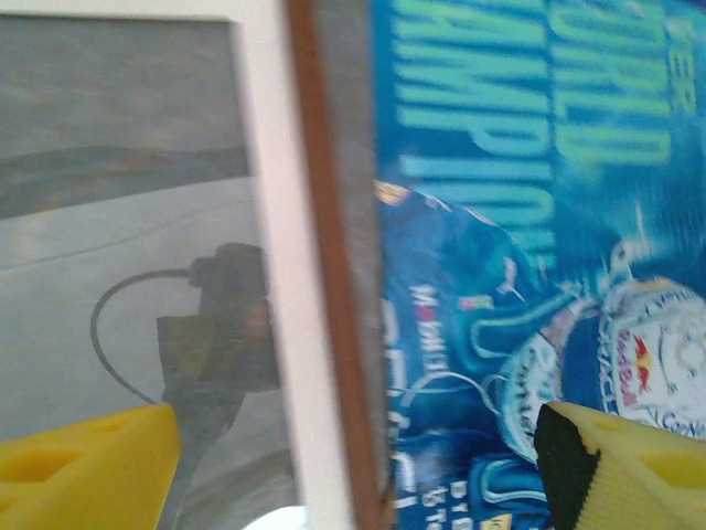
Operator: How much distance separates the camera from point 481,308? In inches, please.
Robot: Depth: 10.3 in.
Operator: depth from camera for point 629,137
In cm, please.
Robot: It's 30.0 cm away.
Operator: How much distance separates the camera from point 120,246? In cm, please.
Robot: Roughly 20.8 cm from the viewpoint.
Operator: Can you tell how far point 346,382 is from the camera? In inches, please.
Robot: Its depth is about 9.2 in.
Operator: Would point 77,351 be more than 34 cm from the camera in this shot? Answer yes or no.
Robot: No.
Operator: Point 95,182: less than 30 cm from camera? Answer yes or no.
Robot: Yes.
